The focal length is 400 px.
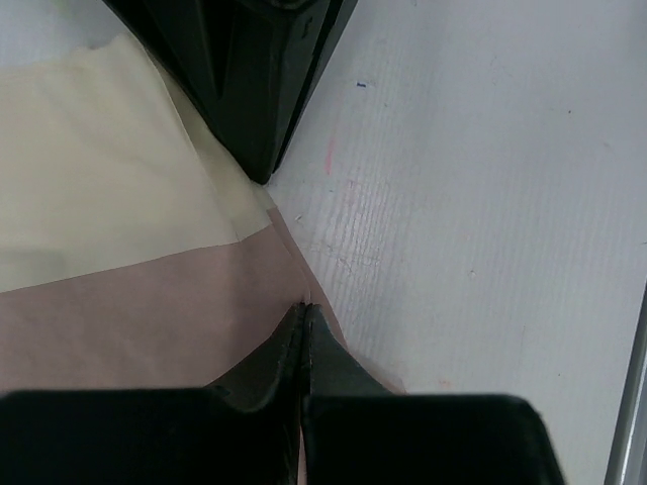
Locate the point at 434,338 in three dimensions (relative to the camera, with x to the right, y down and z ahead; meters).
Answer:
(0.047, 0.042, 0.177)

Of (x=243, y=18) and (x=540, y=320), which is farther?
(x=540, y=320)

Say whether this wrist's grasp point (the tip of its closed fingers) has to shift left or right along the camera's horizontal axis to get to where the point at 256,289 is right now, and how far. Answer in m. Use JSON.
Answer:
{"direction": "left", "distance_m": 0.021}

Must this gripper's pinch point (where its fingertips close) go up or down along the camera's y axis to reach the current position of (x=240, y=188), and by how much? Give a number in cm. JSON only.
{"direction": "up", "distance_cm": 4.7}

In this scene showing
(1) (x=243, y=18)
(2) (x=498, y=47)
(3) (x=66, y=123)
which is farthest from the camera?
(2) (x=498, y=47)

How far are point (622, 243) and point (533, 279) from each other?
0.05 meters

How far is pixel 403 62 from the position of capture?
0.17 m

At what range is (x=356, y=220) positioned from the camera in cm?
16.6

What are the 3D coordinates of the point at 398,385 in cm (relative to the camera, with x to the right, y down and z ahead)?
(3.1, 6.2, 17.5)

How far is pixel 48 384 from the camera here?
14.4 centimetres

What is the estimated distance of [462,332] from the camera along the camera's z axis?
0.587 feet

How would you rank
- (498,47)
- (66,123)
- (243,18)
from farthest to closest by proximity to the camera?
(498,47) → (66,123) → (243,18)

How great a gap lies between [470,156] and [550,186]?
1.69 inches

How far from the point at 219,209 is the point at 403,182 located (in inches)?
3.03

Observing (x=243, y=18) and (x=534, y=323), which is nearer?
(x=243, y=18)

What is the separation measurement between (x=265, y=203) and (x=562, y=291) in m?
0.14

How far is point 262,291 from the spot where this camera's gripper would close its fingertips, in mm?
22

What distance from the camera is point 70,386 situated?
0.14 meters

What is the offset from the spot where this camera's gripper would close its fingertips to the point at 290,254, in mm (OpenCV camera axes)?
(-8, -21, 12)

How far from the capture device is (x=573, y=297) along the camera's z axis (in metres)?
0.19

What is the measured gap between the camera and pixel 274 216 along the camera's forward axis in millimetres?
159

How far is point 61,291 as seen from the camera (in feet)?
0.47

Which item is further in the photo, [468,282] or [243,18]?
[468,282]

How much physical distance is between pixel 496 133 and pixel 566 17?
63 mm

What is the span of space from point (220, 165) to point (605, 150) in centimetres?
17.7

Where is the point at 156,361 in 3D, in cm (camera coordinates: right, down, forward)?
(-6.7, 4.5, 15.1)

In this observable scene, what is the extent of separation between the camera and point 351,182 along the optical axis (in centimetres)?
16.4
